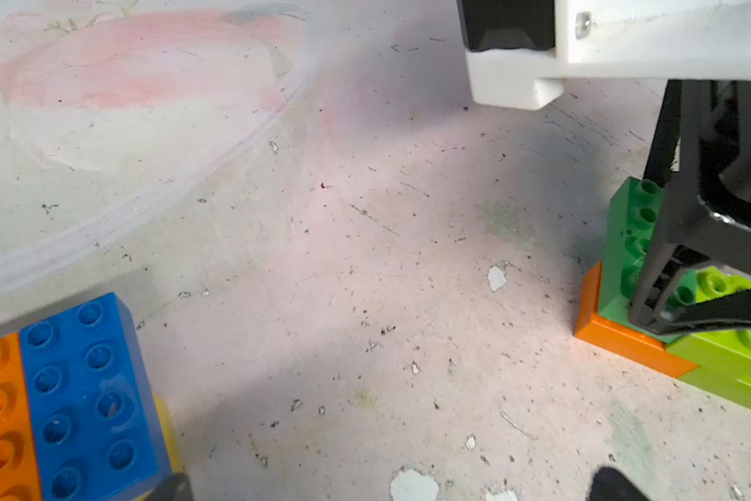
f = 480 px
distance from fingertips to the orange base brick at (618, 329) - 15.2 cm.
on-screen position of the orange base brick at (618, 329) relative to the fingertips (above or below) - Above.
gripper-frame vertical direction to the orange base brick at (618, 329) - Down.
